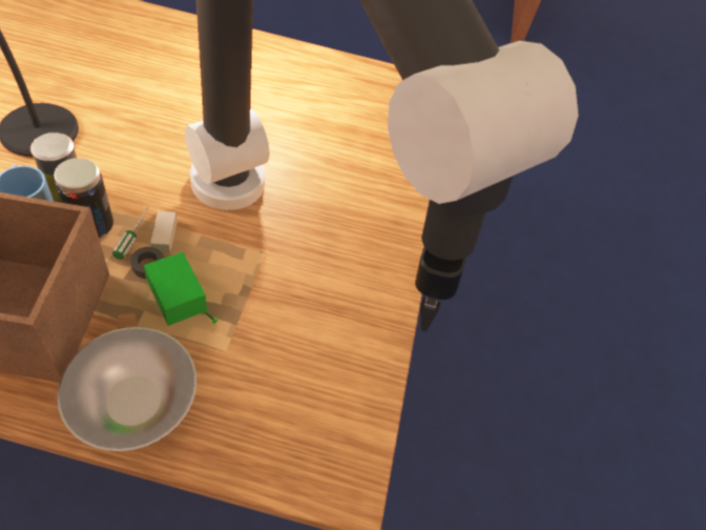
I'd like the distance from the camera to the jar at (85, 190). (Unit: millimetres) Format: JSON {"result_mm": 946}
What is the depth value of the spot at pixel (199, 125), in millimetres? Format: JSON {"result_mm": 1032}
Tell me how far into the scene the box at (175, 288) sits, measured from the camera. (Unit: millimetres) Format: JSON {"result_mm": 950}
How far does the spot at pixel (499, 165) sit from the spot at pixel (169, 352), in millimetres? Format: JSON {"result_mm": 615}
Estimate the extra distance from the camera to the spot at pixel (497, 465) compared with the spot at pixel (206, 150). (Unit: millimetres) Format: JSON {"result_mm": 593}
